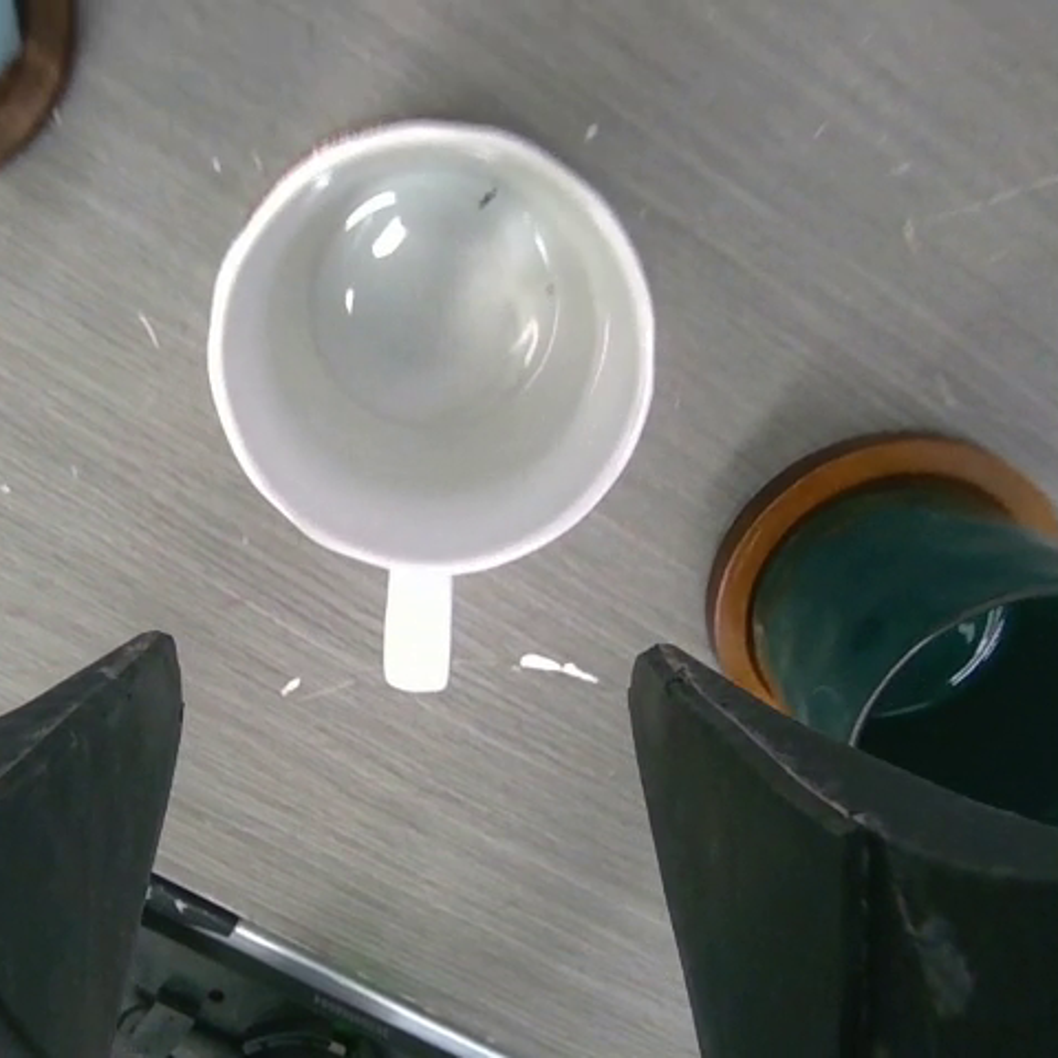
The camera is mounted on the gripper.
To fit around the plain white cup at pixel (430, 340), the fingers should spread 8.8 centimetres.
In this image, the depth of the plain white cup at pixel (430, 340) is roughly 27.7 centimetres.
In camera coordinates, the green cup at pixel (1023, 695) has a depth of 28.1 centimetres.
